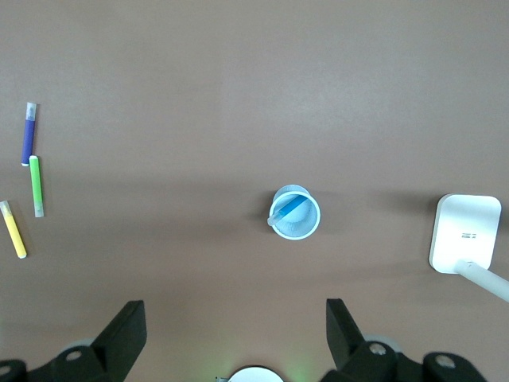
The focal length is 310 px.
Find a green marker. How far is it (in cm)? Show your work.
Position in the image: (34, 161)
Opposite edges: (33, 155), (39, 217)
Span in the image = √((39 - 33)² + (217 - 155)²) = 62 px
Physical span ≈ 13.3 cm
Distance from the camera = focal length × physical span / span in the image = 310 × 13.3 / 62 = 66.5 cm
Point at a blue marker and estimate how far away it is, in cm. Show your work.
Position in the image: (30, 107)
Opposite edges: (25, 166), (32, 102)
Span in the image = √((32 - 25)² + (166 - 102)²) = 64 px
Physical span ≈ 13.2 cm
Distance from the camera = focal length × physical span / span in the image = 310 × 13.2 / 64 = 63.9 cm
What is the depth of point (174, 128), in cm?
62.8
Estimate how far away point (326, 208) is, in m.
0.647
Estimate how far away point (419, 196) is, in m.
0.635
